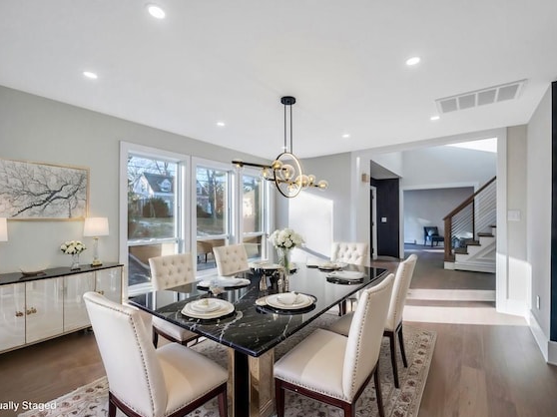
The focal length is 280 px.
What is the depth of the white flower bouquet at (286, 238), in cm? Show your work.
Opposite edges: (269, 242), (301, 236)
True size ~ 30.2 cm
Size in the image = sqrt((301 - 269)**2 + (242 - 236)**2) = 33 px
Distance = focal length * true size / size in the image = 280 * 30.2 / 33 = 256.2 cm
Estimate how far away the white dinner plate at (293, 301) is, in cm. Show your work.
Opposite edges: (265, 300), (315, 300)
True size ~ 35.3 cm
Size in the image = 315 - 265 = 50 px
Distance = focal length * true size / size in the image = 280 * 35.3 / 50 = 197.7 cm
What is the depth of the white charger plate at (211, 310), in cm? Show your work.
Opposite edges: (180, 312), (235, 308)
True size ~ 35.5 cm
Size in the image = sqrt((235 - 180)**2 + (312 - 308)**2) = 55 px
Distance = focal length * true size / size in the image = 280 * 35.5 / 55 = 180.7 cm
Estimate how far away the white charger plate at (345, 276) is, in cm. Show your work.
Opposite edges: (328, 274), (363, 277)
True size ~ 35.8 cm
Size in the image = sqrt((363 - 328)**2 + (277 - 274)**2) = 35 px
Distance = focal length * true size / size in the image = 280 * 35.8 / 35 = 286.4 cm
